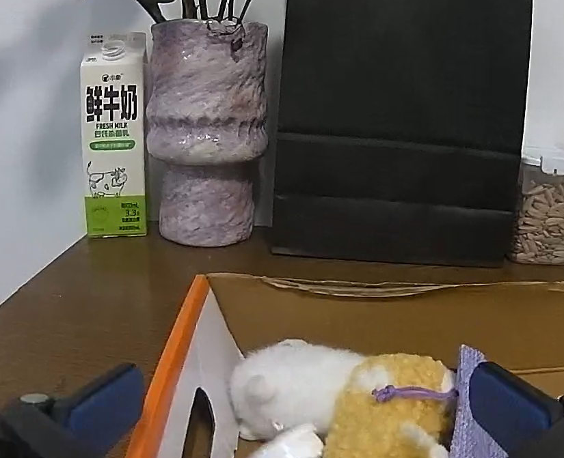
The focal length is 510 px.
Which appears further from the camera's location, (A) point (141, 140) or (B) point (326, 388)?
(A) point (141, 140)

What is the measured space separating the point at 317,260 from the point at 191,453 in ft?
1.143

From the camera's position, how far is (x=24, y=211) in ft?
2.225

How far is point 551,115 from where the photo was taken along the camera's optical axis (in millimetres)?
571

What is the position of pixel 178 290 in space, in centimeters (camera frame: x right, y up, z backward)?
(-9.2, -5.4, -44.5)

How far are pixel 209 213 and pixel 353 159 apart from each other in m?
0.161

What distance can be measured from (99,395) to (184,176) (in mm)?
427

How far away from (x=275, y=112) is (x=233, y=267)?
0.183m

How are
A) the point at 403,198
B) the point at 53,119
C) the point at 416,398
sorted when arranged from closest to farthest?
the point at 416,398
the point at 403,198
the point at 53,119

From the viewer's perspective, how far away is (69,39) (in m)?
0.599

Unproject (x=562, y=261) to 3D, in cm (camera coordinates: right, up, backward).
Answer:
(31.9, -3.6, -52.0)

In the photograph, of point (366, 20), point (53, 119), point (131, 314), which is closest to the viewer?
point (131, 314)

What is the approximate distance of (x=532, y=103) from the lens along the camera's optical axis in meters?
0.571

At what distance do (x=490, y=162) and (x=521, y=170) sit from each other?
0.046 metres

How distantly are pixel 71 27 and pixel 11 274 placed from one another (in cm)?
38.1

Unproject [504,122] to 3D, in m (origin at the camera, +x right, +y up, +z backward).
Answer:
(0.222, 0.108, -0.471)

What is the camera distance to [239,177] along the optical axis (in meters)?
0.542

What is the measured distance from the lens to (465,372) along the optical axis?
0.708ft

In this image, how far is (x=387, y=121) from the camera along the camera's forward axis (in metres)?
0.491

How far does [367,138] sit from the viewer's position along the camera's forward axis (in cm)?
49.9

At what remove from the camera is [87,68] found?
1.666ft

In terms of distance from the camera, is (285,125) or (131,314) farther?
(285,125)
